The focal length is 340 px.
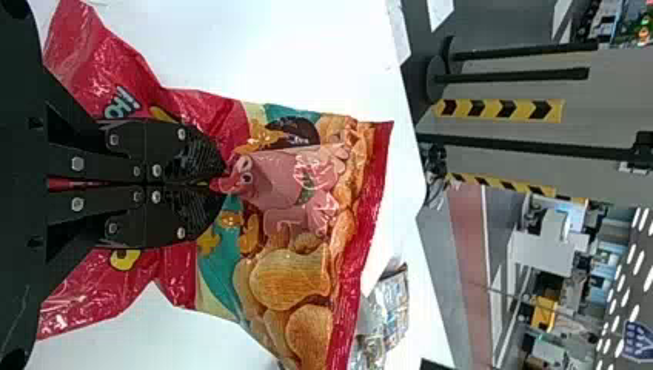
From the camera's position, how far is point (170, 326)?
1.095 ft

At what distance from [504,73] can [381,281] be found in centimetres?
188.0

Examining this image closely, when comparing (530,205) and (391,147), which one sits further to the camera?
(530,205)

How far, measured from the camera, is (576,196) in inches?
87.82

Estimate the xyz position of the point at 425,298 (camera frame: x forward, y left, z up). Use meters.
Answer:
(0.973, -0.290, -0.336)

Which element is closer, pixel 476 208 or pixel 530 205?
pixel 476 208

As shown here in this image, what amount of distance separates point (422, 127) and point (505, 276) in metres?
4.911

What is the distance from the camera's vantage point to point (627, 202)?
207.3 cm

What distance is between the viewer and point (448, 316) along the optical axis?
12.693ft

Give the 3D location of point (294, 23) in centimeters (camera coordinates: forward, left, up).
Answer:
(37.7, 3.6, 18.1)

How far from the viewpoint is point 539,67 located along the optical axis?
2492 millimetres

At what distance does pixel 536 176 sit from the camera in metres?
2.323

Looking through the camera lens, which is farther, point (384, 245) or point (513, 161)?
point (513, 161)

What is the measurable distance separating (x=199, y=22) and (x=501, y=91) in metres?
2.496

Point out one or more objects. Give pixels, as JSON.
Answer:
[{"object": "red bag", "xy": [285, 270]}]

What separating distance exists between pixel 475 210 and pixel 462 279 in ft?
2.872

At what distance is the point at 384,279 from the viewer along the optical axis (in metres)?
0.669

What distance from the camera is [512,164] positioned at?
7.799 ft
